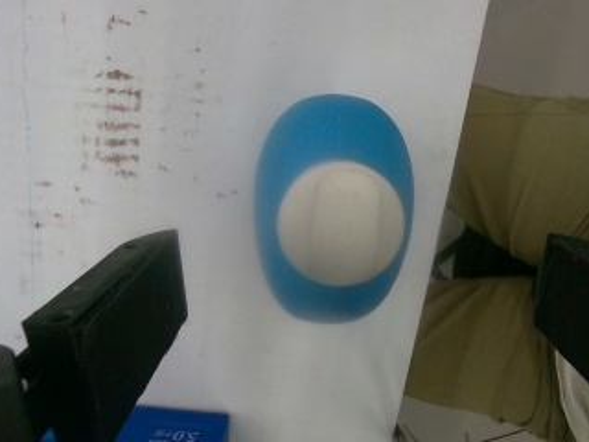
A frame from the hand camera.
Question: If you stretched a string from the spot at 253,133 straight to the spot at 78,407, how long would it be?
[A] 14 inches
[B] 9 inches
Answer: [B] 9 inches

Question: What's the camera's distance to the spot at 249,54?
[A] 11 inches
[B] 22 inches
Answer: [A] 11 inches

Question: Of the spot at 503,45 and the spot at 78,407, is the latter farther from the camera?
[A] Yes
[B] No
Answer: [B] No

